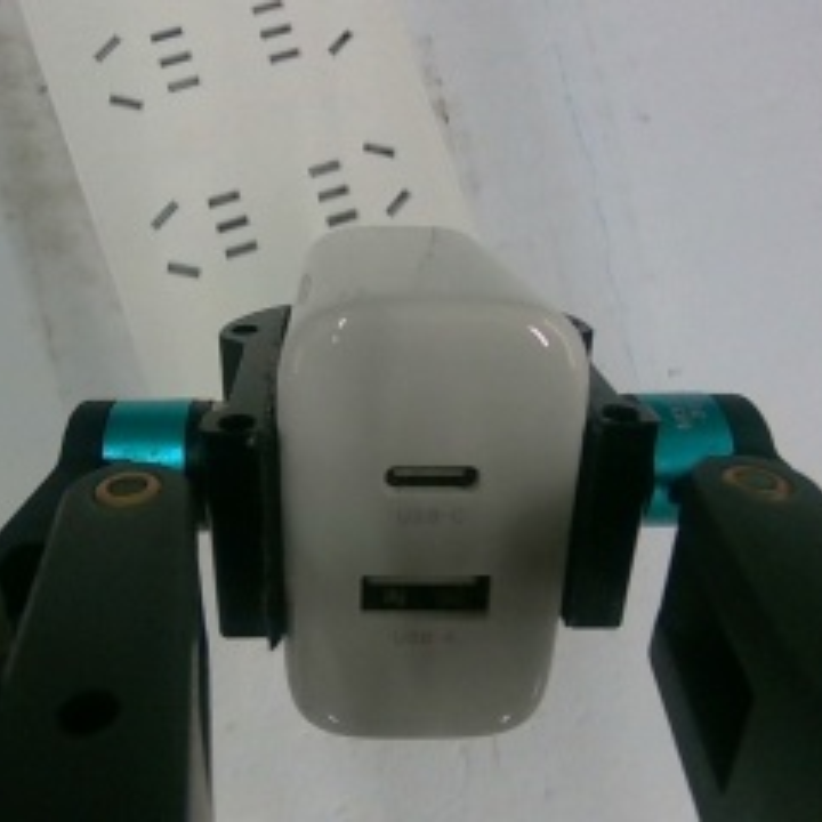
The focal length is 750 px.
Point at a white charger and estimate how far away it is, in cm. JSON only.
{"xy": [433, 364], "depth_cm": 7.8}
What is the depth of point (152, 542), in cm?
6.8
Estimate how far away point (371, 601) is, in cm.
8.9
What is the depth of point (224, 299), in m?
0.174
